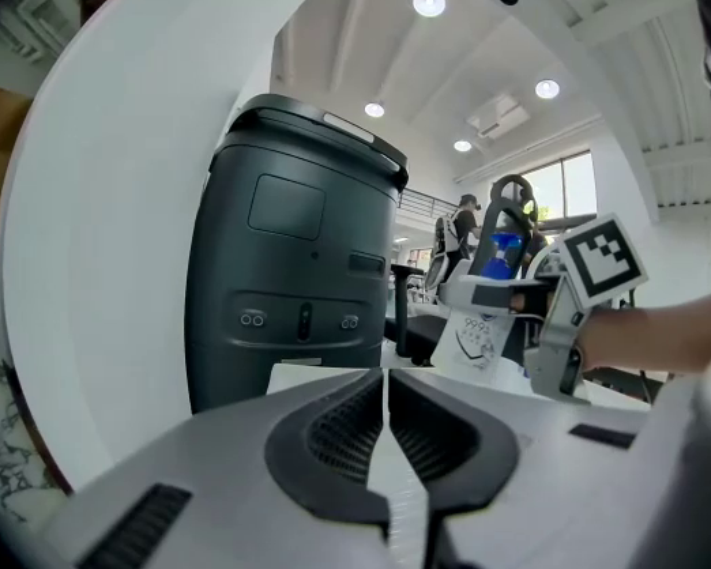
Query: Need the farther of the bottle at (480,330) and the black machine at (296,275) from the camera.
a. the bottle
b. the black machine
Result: b. the black machine
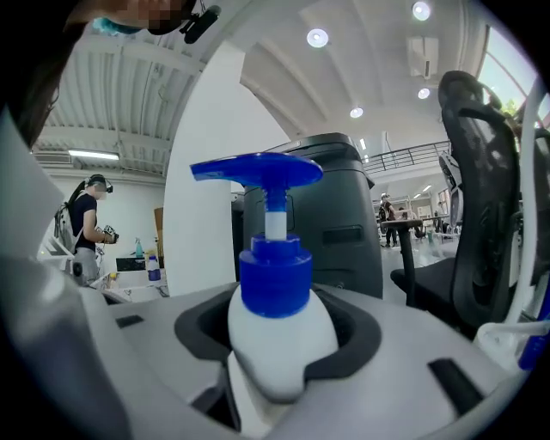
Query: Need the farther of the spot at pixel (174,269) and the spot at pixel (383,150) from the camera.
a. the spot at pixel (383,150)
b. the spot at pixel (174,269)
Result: a. the spot at pixel (383,150)
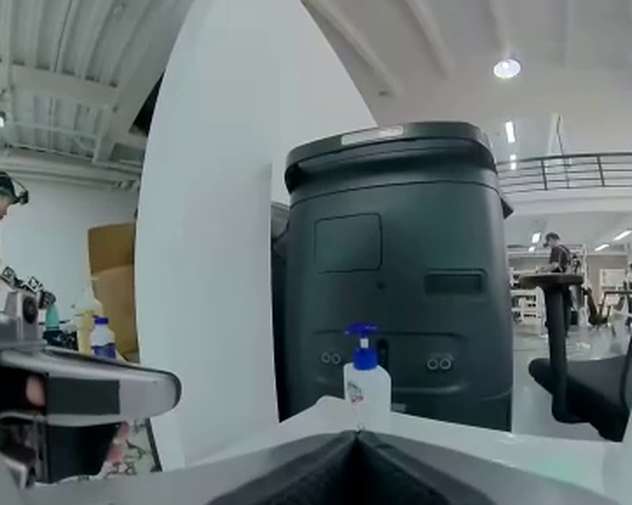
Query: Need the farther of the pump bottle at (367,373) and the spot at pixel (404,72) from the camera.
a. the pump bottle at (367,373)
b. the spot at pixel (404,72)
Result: b. the spot at pixel (404,72)
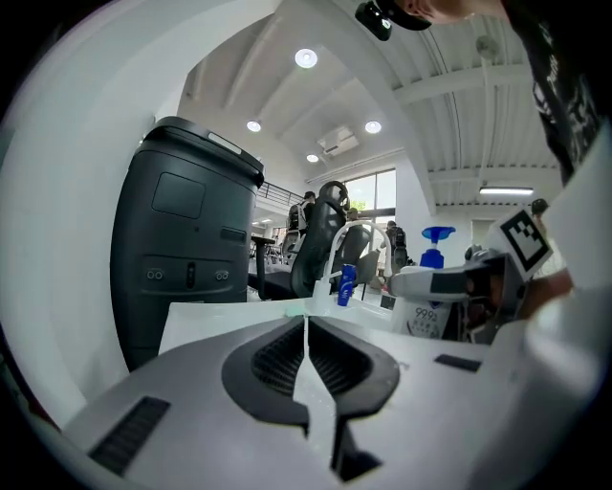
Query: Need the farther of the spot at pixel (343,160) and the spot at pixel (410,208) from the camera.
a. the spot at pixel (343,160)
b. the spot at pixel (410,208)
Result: a. the spot at pixel (343,160)
